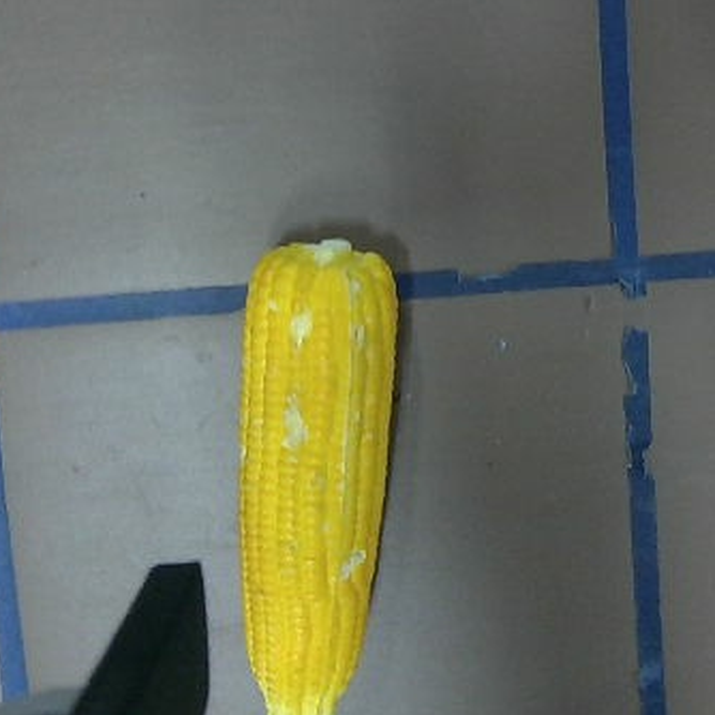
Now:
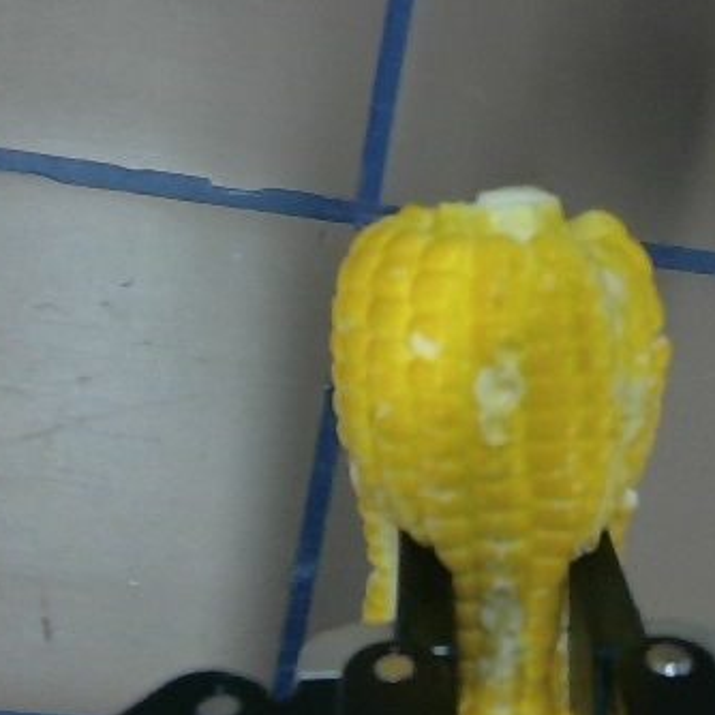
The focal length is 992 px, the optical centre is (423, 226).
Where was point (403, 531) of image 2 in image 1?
moved
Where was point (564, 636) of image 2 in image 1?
on the gripper
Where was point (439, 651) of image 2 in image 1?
on the gripper
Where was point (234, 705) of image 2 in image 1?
on the gripper
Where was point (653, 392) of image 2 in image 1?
moved
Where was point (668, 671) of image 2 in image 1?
on the gripper
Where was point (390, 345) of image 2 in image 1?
moved
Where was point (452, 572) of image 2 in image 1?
on the gripper
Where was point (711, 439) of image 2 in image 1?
out of view
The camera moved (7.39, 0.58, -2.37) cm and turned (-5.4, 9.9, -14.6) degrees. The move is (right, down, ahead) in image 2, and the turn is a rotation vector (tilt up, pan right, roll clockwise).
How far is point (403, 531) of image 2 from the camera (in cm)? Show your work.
Same point in image 1: it moved, so can't triangulate
Estimated depth ≈ 14.1 cm
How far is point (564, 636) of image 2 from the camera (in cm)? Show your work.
Same point in image 1: it moves with the camera, so can't triangulate
Estimated depth ≈ 12.3 cm
